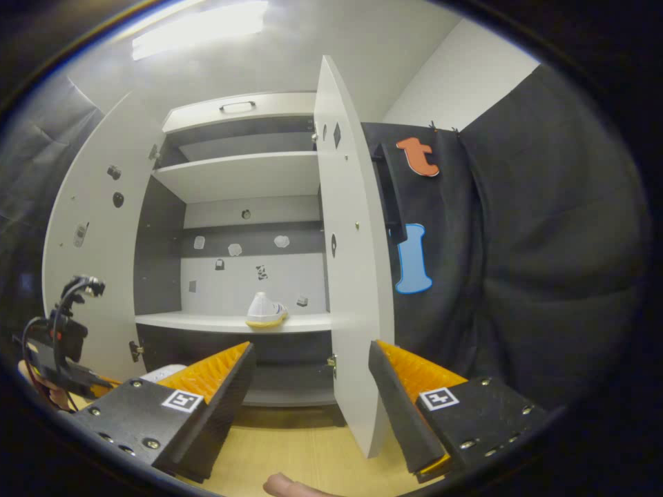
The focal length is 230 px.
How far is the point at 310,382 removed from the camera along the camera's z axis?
0.45 metres

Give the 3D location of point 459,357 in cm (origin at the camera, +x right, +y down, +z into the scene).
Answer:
(64.0, 58.6, 82.2)

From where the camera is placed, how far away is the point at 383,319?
0.18 meters

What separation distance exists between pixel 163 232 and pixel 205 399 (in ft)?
2.17

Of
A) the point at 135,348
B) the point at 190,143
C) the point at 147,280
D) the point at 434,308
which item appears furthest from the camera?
the point at 434,308

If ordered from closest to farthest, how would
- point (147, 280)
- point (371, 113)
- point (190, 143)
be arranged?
point (147, 280) < point (190, 143) < point (371, 113)

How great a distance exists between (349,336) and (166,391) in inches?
9.89

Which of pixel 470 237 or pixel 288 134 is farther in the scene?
pixel 470 237

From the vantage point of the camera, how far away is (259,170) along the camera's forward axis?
0.57 m

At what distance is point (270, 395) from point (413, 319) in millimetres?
642

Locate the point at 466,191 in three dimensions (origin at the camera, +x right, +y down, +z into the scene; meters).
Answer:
(0.669, -0.317, 0.912)

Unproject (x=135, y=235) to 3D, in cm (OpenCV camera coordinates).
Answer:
(-47.3, -4.0, 38.2)

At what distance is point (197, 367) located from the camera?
91 mm

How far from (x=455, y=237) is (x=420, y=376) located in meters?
0.94

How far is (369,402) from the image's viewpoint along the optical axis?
0.18 meters

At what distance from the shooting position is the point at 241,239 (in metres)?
0.69

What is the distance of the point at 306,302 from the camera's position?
704 mm

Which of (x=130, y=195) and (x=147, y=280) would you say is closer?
(x=130, y=195)

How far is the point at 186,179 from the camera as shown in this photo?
53.7cm

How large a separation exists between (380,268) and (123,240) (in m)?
0.53

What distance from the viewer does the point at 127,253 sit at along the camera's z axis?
34.5cm

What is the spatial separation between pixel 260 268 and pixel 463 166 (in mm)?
1131

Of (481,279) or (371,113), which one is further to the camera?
(371,113)
